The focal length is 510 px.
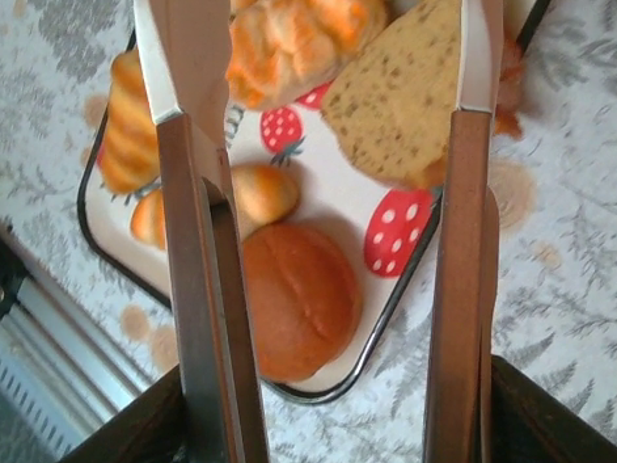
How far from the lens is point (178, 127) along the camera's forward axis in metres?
0.09

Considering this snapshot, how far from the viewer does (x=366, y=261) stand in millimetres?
319

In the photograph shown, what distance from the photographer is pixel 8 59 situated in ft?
1.55

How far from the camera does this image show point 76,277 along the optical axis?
445mm

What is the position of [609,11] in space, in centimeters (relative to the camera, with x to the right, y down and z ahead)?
(15.7, -11.5, 25.3)

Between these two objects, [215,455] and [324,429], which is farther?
[324,429]

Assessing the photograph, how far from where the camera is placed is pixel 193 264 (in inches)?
3.28

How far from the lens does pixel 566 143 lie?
26.6cm

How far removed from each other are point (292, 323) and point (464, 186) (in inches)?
8.47

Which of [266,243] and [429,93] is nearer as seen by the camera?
[429,93]

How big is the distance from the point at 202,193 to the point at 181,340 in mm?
24

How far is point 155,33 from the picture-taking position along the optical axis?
0.09 metres

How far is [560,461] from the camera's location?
0.193 feet

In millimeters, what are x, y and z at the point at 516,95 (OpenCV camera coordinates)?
(108, -70, 256)

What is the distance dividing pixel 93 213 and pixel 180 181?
1.211 feet

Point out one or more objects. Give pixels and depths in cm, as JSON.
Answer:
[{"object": "slice", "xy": [400, 91], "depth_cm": 27.5}]

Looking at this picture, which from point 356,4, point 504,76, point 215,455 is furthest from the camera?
point 356,4
